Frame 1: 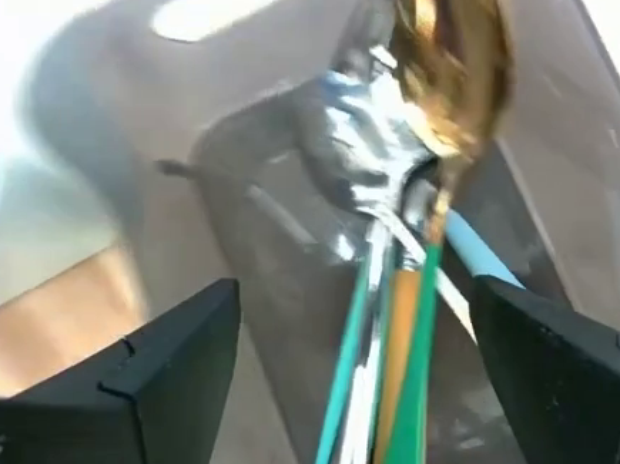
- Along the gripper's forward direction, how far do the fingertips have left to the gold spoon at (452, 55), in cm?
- 4.5cm
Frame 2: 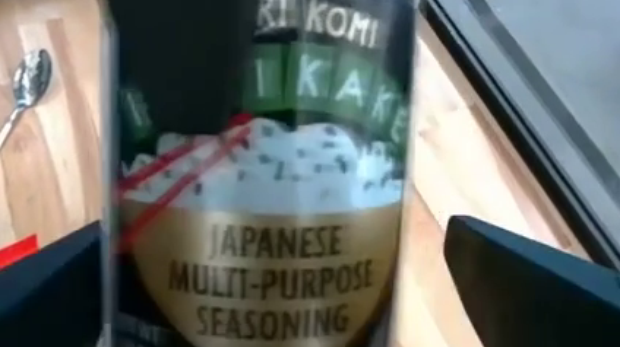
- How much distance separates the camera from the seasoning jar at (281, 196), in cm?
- 6.8cm
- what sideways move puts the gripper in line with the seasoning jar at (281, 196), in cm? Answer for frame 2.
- left: 0.6cm
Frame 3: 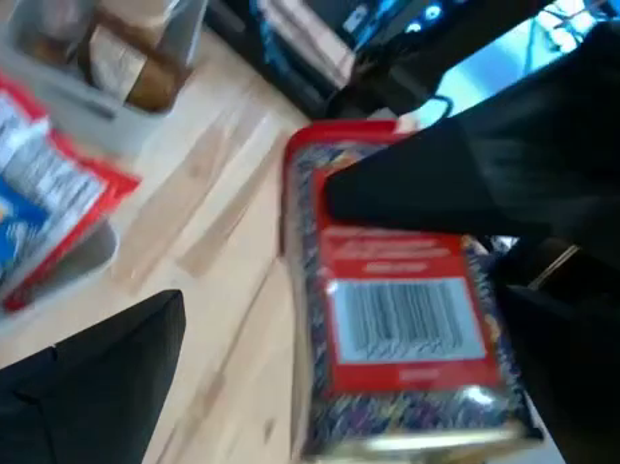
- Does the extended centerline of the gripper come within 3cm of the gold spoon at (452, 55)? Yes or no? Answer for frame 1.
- no
